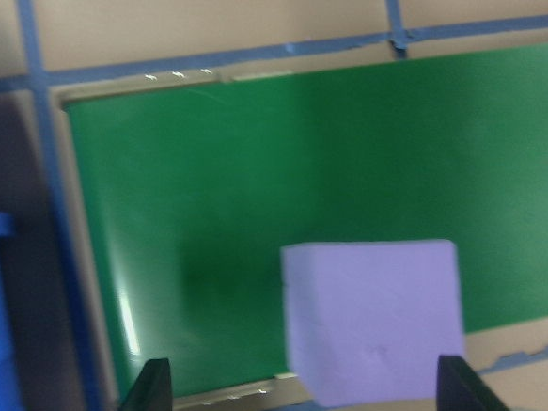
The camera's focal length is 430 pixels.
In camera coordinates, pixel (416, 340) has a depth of 196 millimeters.
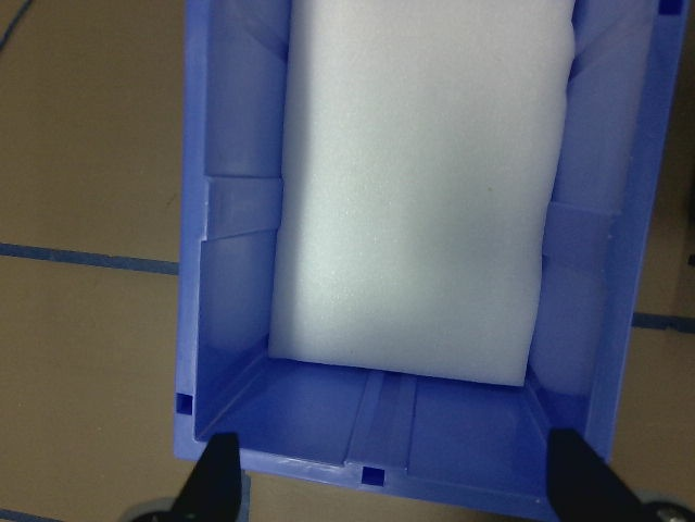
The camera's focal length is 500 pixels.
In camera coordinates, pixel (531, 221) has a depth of 311 millimeters.
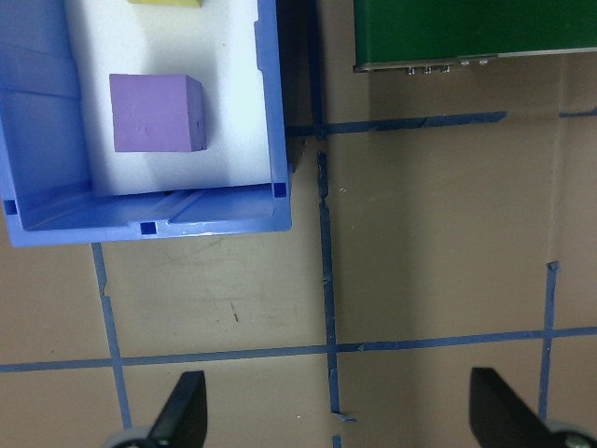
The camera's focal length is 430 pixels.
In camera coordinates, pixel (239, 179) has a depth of 404 millimeters.
